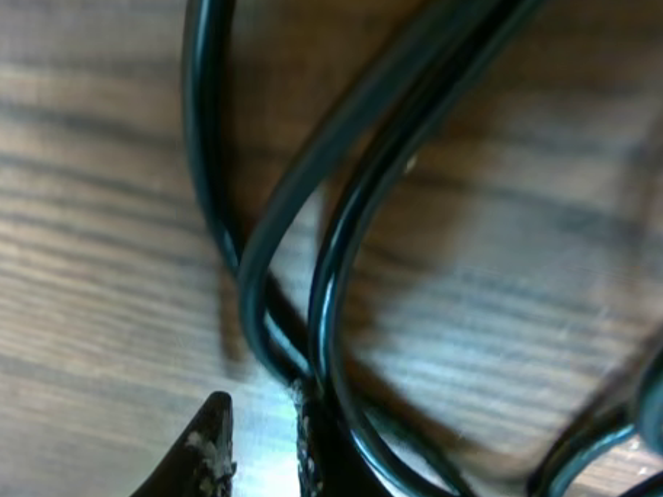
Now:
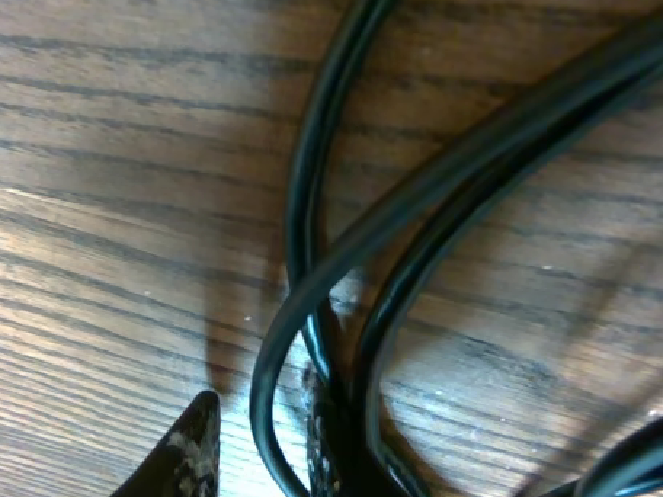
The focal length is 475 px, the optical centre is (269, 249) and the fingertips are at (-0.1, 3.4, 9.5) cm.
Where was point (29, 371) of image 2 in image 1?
[44, 297]
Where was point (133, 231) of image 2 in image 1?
[126, 102]
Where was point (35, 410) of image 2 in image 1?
[57, 341]
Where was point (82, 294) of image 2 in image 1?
[82, 196]
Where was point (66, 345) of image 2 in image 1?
[76, 262]
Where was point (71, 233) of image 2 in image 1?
[59, 116]
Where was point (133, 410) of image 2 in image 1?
[160, 334]
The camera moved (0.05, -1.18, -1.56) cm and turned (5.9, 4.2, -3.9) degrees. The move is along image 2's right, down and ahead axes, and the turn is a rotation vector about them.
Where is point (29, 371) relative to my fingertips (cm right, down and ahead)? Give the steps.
Match in image 1: (44, 297)
Lens distortion: small
With the camera's turn undone = (44, 297) rotated by (-5.9, -4.2, 3.9) degrees = (-9, 332)
Parallax in y = 332 − 371 = -39 px
Pixels from centre = 332 − 249 = 83 px
Depth = (focal length × move down − pixels from centre × move ahead) / parallax = (475 × (-1.18) − 83 × (-1.56)) / (-39) = (-560.5 − (-129.48)) / (-39) = -431.02 / (-39) = 11.1 cm
Right of the camera = (x − centre x) × depth / focal length = (29 − 269) × 11.1 / 475 = -5.6 cm
Down from the camera = (y − centre y) × depth / focal length = (371 − 249) × 11.1 / 475 = 2.9 cm
From the fingertips = (right, down, depth) − fingertips = (-5.6, 2.9, 11.1) − (-0.1, 3.4, 9.5) = (-5.5, -0.5, 1.6) cm
Is that point where the fingertips would close? no
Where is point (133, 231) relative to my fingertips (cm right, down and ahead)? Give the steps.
Match in image 1: (126, 102)
Lens distortion: small
With the camera's turn undone = (126, 102) rotated by (-5.9, -4.2, 3.9) degrees = (100, 141)
Parallax in y = 141 − 231 = -90 px
Pixels from centre = 141 − 249 = -108 px
Depth = (focal length × move down − pixels from centre × move ahead) / parallax = (475 × (-1.18) − (-108) × (-1.56)) / (-90) = (-560.5 − 168.48) / (-90) = -728.98 / (-90) = 8.1 cm
Right of the camera = (x − centre x) × depth / focal length = (133 − 269) × 8.1 / 475 = -2.3 cm
Down from the camera = (y − centre y) × depth / focal length = (231 − 249) × 8.1 / 475 = -0.3 cm
From the fingertips = (right, down, depth) − fingertips = (-2.3, -0.3, 8.1) − (-0.1, 3.4, 9.5) = (-2.2, -3.7, -1.4) cm
Is that point where the fingertips would close? no
